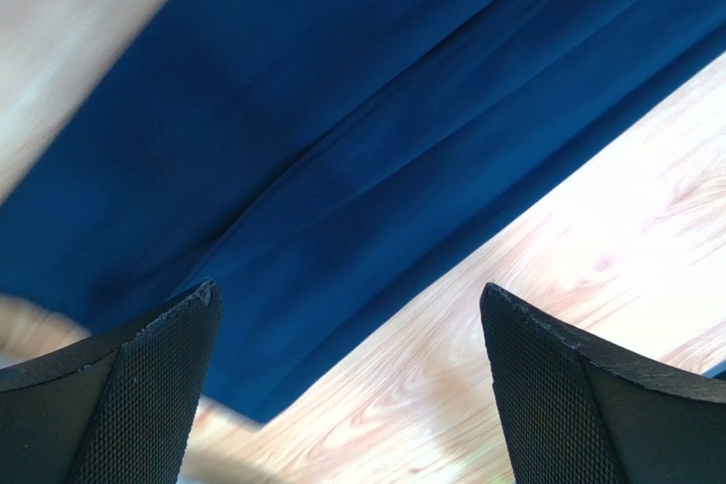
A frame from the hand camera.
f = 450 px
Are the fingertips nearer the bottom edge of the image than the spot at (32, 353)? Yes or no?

no

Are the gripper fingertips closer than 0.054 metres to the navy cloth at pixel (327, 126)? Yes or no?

no

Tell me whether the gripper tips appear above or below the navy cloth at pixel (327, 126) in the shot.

below

